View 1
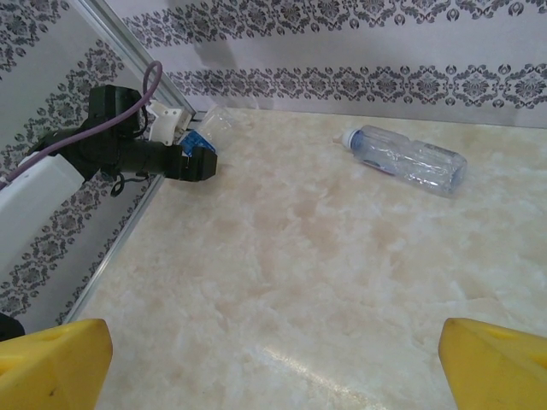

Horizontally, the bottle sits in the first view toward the right.
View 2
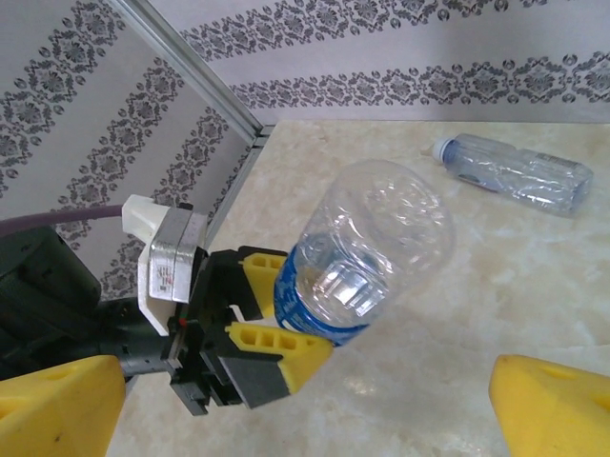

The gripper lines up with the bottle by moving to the right.
